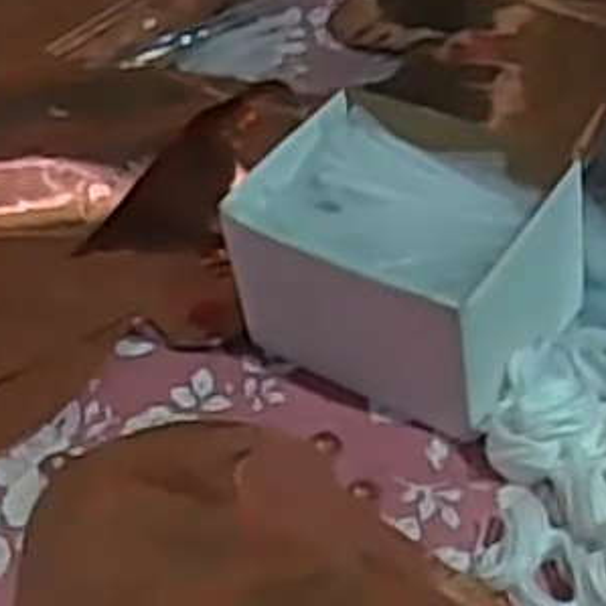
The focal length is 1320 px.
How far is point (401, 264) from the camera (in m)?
0.490
